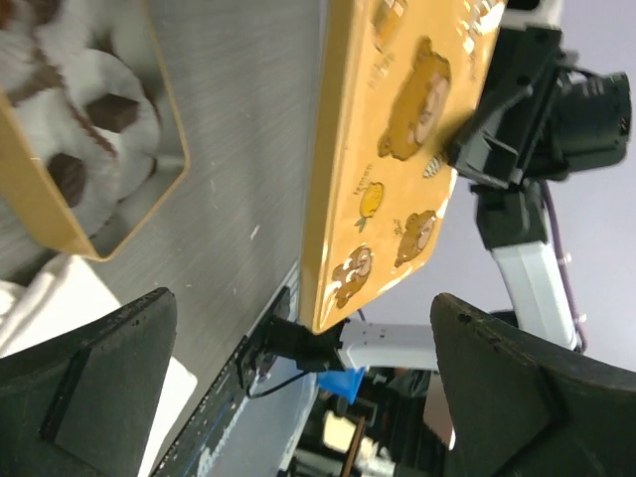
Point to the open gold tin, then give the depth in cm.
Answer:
(111, 110), 29.3 cm

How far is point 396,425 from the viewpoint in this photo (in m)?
3.219

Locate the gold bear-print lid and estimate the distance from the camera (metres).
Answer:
[395, 149], 0.203 metres

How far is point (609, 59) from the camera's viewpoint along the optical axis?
0.649 meters

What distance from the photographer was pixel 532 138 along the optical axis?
28.7cm

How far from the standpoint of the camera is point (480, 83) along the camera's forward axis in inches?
9.12

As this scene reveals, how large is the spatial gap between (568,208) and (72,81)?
787 mm

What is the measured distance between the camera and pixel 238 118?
0.511 meters

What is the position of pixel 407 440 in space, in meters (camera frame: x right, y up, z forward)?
(0.661, -1.490, 3.152)

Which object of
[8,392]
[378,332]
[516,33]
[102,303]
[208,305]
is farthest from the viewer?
[378,332]

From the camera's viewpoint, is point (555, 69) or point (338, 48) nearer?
point (338, 48)

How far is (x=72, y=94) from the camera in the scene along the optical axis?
0.870 feet

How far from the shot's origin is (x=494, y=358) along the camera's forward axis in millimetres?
97

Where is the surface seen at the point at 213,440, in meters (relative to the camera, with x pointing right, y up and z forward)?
(-0.150, -0.288, 0.603)

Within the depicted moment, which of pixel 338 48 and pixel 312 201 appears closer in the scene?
pixel 338 48

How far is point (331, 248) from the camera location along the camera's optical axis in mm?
202

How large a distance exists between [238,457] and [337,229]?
0.665 m

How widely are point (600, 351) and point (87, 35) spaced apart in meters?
1.012

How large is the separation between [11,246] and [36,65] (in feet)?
0.361
